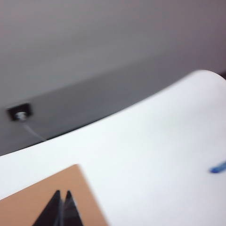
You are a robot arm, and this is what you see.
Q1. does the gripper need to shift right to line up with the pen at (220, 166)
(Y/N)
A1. Y

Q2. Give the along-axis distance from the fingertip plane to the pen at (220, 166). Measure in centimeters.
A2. 25.7 cm

